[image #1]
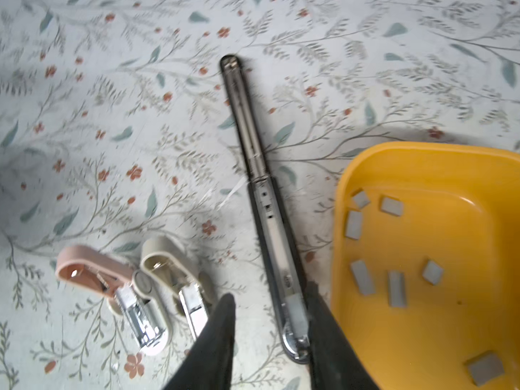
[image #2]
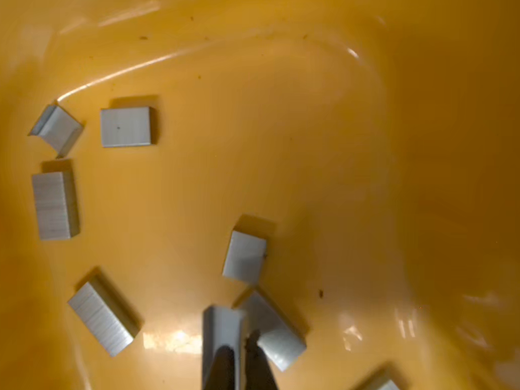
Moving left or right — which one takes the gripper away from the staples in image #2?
right
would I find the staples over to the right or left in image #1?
right
